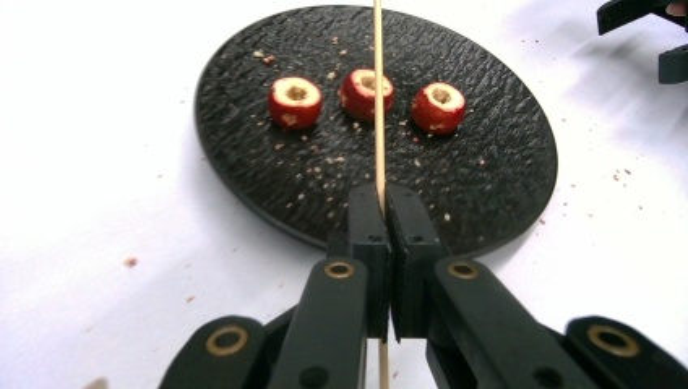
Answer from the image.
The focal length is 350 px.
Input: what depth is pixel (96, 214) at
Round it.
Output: About 16 cm.
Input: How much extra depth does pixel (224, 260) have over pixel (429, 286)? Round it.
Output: Roughly 9 cm.
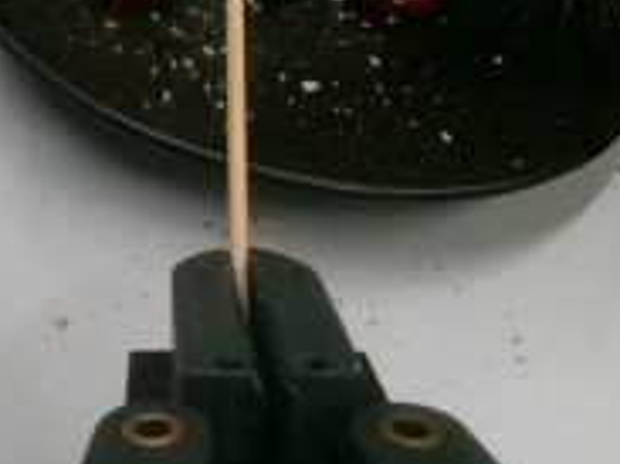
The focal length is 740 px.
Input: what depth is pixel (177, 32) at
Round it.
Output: About 21 cm.
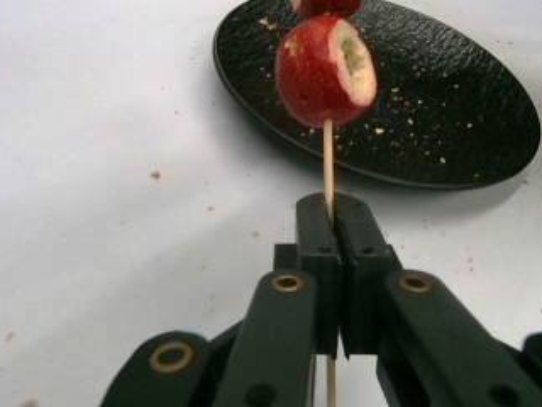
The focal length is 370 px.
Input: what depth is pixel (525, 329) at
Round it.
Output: About 15 cm.
